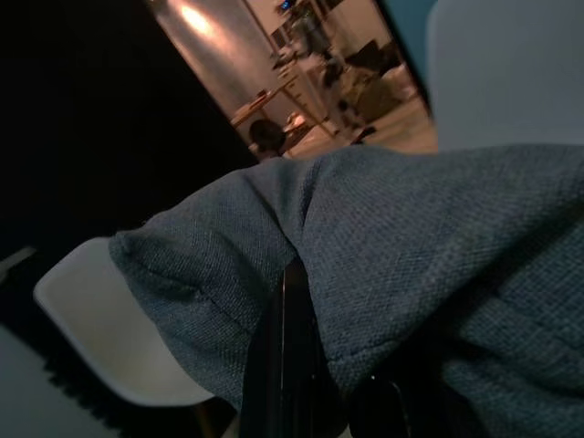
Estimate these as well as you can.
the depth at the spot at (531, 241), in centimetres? about 6 centimetres
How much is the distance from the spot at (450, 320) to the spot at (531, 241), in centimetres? about 2 centimetres
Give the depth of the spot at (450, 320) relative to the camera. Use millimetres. about 66 millimetres
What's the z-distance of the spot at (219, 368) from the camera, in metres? about 0.09 metres
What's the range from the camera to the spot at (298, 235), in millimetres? about 103 millimetres
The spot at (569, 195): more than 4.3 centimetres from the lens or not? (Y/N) Y
